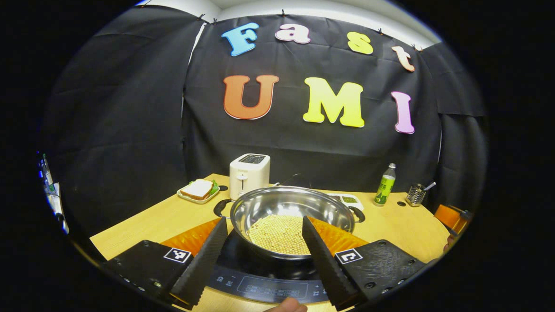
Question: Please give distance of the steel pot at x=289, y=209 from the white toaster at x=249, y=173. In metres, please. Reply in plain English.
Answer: Going straight from the steel pot at x=289, y=209 to the white toaster at x=249, y=173 covers 0.186 m.

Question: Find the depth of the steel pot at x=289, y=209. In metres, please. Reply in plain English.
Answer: The steel pot at x=289, y=209 sits 0.381 m from the camera.

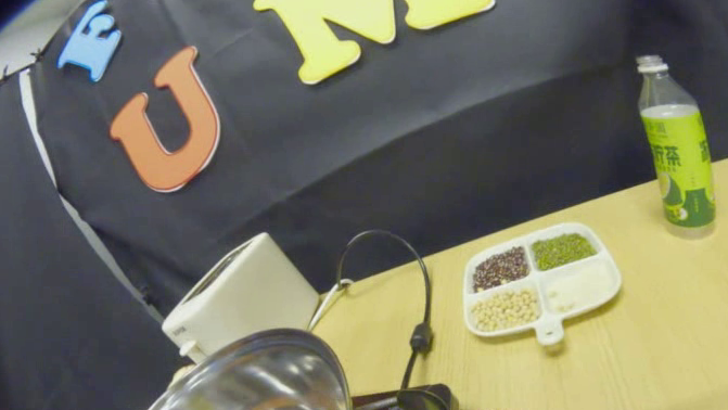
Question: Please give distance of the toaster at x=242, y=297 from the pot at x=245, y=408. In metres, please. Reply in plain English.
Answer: Going straight from the toaster at x=242, y=297 to the pot at x=245, y=408 covers 0.236 m.

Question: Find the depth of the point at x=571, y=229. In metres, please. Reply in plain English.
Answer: The point at x=571, y=229 sits 0.367 m from the camera.

